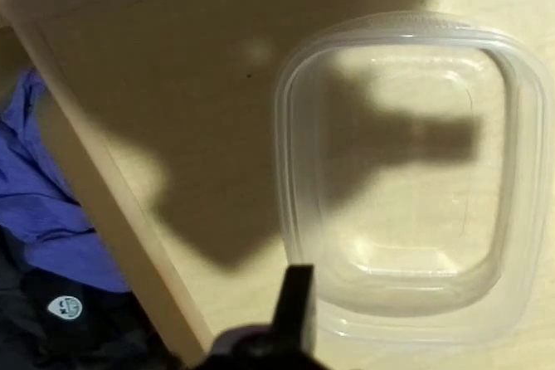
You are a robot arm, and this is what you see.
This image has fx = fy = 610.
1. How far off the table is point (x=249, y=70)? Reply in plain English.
It's 0.0 cm up.
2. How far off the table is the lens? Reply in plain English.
It's 35.6 cm up.
